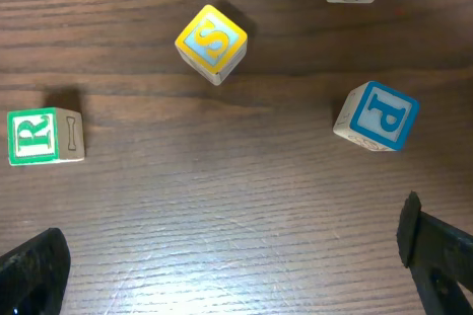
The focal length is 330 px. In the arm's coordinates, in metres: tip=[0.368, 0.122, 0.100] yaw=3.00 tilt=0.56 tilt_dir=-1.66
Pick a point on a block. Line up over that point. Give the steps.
Block: at (211, 43)
Spot straight below the gripper: (233, 211)
Offset right in the picture ~ -0.011 m
Offset up in the picture ~ 0.094 m
Picture right, in the arm's axes = (cos(yaw), sin(yaw)) = (cos(3.00), sin(3.00)) = (-0.990, 0.141)
Picture up, in the arm's axes = (-sin(yaw), cos(yaw)) = (-0.141, -0.990)
Move = offset right * picture right + offset up * picture up = -0.011 * (-0.990, 0.141) + 0.094 * (-0.141, -0.990) = (-0.002, -0.095) m
Goal = tip + move = (0.368, 0.122) + (-0.002, -0.095) = (0.366, 0.027) m
Length of the move = sqrt((-0.002)**2 + (-0.095)**2) = 0.095 m
Lined up already (within 0.02 m)? 0.095 >= 0.02, so no
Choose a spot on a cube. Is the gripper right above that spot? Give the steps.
Cube: at (44, 129)
Spot straight below the gripper: (233, 211)
Offset right in the picture ~ -0.103 m
Offset up in the picture ~ 0.047 m
Picture right, in the arm's axes = (cos(yaw), sin(yaw)) = (cos(3.00), sin(3.00)) = (-0.990, 0.141)
Picture up, in the arm's axes = (-sin(yaw), cos(yaw)) = (-0.141, -0.990)
Move = offset right * picture right + offset up * picture up = -0.103 * (-0.990, 0.141) + 0.047 * (-0.141, -0.990) = (0.095, -0.061) m
Goal = tip + move = (0.368, 0.122) + (0.095, -0.061) = (0.463, 0.061) m
Length of the move = sqrt(0.095**2 + (-0.061)**2) = 0.113 m
Lined up (within 0.02 m)? 0.113 >= 0.02, so no
